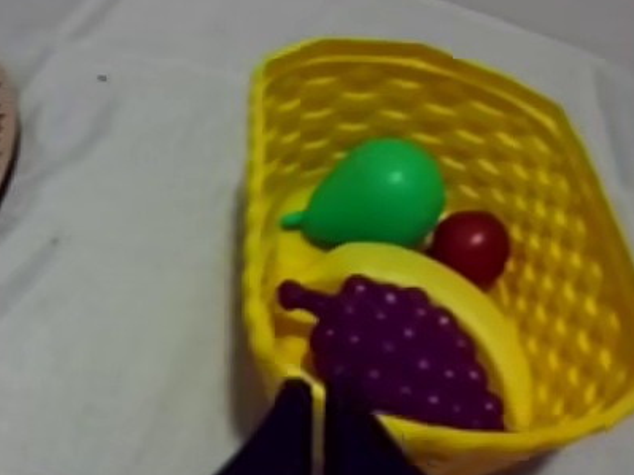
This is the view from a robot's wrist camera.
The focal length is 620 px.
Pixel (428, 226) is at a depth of 32.9 cm.
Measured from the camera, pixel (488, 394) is 27.5 cm away.
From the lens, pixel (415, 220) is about 32.5 cm away.
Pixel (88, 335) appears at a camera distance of 29.2 cm.
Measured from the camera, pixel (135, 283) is 31.7 cm away.
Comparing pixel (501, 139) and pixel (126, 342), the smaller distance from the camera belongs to pixel (126, 342).
